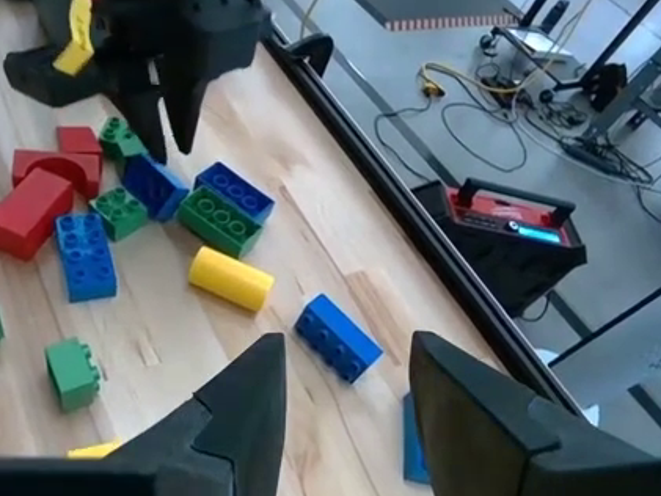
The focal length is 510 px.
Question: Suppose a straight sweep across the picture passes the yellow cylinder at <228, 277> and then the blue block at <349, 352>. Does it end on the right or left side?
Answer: Right.

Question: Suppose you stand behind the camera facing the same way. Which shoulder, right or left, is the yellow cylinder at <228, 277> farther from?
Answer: Right.

